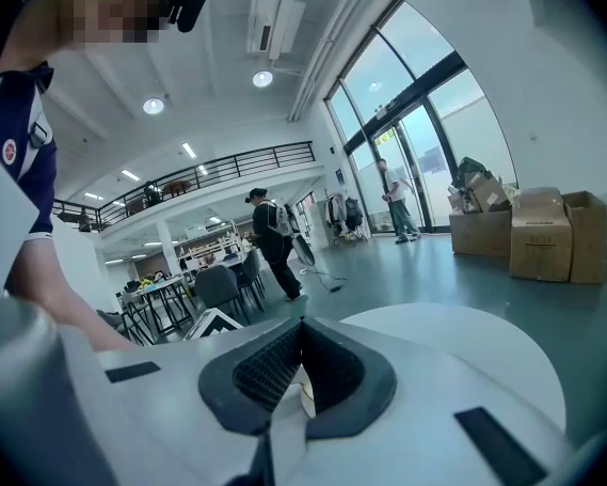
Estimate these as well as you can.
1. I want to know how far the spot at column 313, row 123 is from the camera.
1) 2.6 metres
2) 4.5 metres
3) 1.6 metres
2)
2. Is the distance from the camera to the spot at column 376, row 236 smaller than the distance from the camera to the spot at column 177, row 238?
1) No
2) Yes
2)
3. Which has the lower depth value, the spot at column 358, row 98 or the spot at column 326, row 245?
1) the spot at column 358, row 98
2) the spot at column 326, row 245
1)
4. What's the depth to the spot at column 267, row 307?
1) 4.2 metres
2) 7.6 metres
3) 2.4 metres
3)
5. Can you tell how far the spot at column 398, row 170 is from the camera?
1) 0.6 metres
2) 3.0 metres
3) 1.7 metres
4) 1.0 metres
2)
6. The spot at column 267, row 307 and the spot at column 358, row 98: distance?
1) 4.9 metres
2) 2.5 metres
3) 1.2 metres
1)
